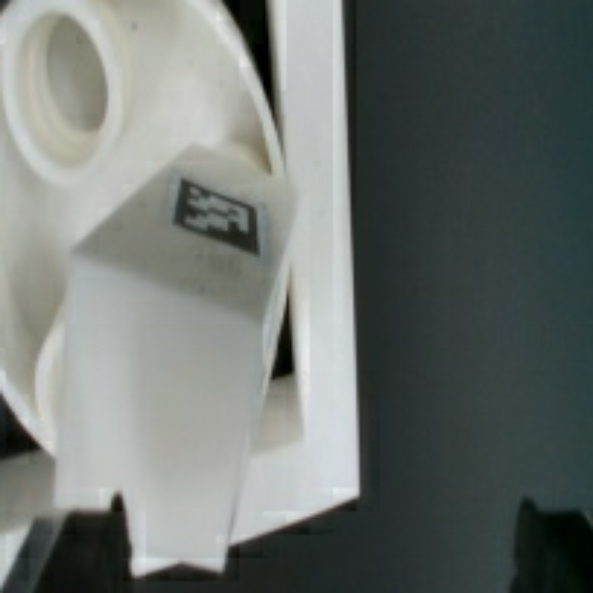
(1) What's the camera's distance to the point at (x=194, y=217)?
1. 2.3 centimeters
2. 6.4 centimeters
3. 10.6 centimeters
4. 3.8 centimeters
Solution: 3.
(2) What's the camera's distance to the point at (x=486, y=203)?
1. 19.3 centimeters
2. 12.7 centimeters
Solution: 1.
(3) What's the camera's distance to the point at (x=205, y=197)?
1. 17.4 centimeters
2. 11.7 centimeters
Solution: 2.
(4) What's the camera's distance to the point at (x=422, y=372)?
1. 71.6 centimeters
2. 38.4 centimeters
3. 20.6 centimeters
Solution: 3.
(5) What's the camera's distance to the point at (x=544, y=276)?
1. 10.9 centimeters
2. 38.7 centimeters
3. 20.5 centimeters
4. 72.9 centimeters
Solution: 3.
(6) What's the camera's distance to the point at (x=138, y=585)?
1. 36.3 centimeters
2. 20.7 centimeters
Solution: 2.
